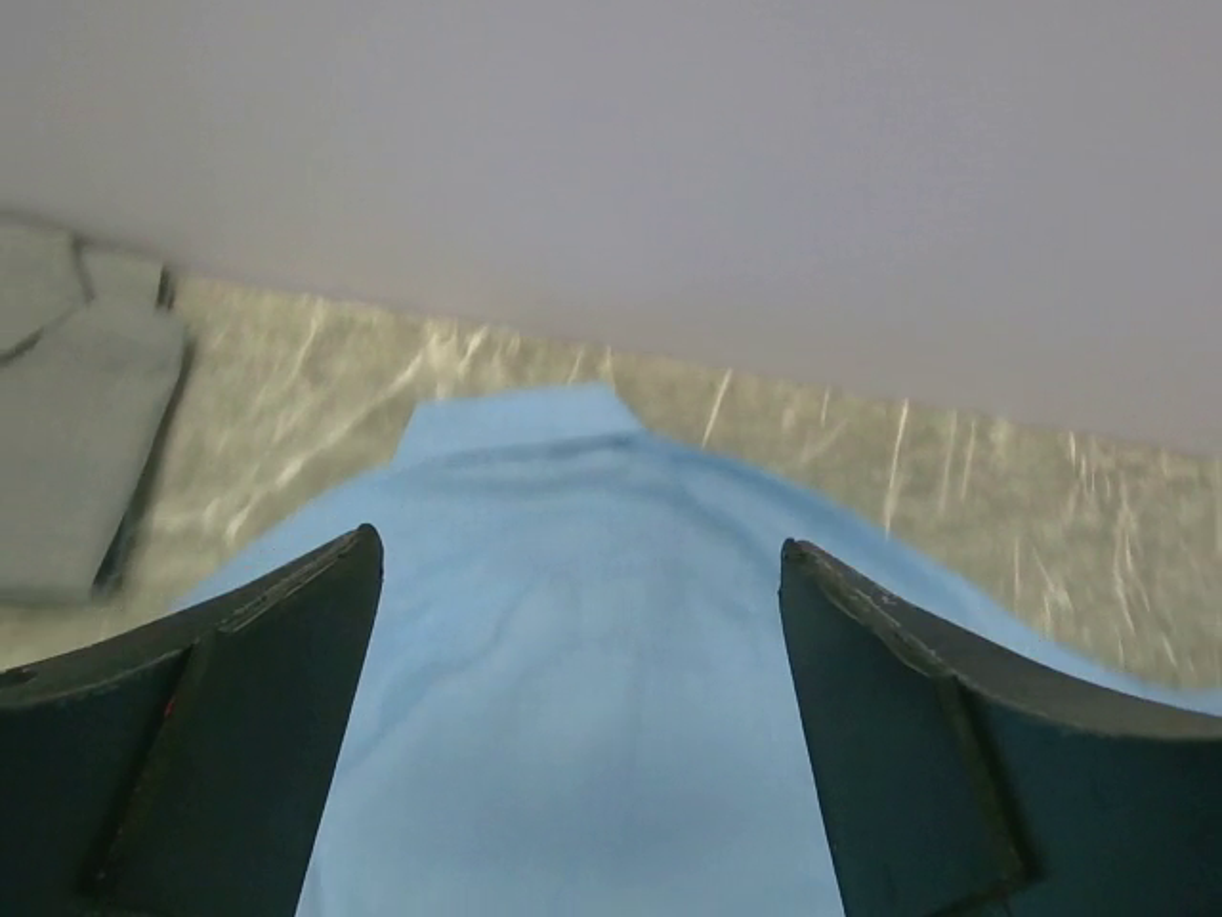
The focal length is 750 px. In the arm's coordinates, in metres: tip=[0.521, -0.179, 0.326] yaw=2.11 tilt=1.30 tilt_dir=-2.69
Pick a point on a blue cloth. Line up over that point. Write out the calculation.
Blue cloth: at (575, 736)
Going straight down, the gripper lands at: (437, 700)
Gap right in the image: about 0.080 m
Gap up in the image: about -0.016 m
Image right, in the arm's axes = (cos(yaw), sin(yaw)) = (cos(2.11), sin(2.11)) = (-0.513, 0.858)
Image up, in the arm's axes = (-sin(yaw), cos(yaw)) = (-0.858, -0.513)
Move = gap right * image right + gap up * image up = 0.080 * (-0.513, 0.858) + (-0.016) * (-0.858, -0.513) = (-0.027, 0.077) m
Goal = tip + move = (0.521, -0.179) + (-0.027, 0.077) = (0.494, -0.102) m
Length of the move = sqrt((-0.027)^2 + 0.077^2) = 0.082 m
Lined up before the move (within 0.02 m)? 0.082 >= 0.02, so no
